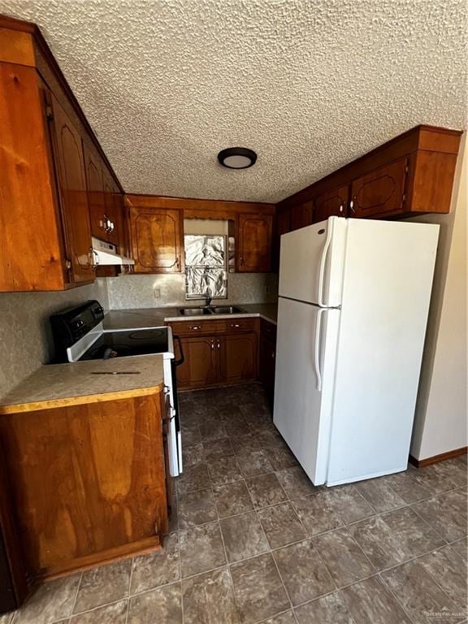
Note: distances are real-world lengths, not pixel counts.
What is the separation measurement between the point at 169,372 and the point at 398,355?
1.50 m

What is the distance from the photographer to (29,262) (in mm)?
965

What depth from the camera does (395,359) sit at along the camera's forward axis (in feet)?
5.58

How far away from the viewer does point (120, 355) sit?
1.71 m

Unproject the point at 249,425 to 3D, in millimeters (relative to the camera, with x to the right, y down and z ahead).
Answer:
(142, 1074, 2457)

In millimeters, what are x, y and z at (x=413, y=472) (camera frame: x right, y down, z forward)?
(1316, 1178, 1904)

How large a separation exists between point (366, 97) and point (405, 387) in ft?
5.62

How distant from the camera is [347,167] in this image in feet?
6.77

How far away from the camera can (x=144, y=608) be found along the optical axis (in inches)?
44.1

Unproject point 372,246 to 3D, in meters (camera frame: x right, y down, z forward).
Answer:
(0.80, -0.38, 1.50)

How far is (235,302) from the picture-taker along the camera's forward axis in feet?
11.9

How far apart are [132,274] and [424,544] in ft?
10.7

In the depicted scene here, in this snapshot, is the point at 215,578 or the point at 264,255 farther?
the point at 264,255

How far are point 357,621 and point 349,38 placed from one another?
2.26 metres

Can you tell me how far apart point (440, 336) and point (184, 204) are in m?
2.71

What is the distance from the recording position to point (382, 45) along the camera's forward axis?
0.93 meters

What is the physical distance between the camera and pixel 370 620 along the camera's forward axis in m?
1.09

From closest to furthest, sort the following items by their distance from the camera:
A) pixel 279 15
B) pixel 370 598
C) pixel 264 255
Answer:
pixel 279 15 < pixel 370 598 < pixel 264 255

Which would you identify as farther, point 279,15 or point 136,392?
point 136,392

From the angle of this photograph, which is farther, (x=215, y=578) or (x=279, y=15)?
(x=215, y=578)

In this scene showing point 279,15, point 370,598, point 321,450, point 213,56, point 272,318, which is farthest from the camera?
point 272,318

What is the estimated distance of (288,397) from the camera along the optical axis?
2.08 meters

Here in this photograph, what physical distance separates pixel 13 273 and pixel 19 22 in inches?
31.9
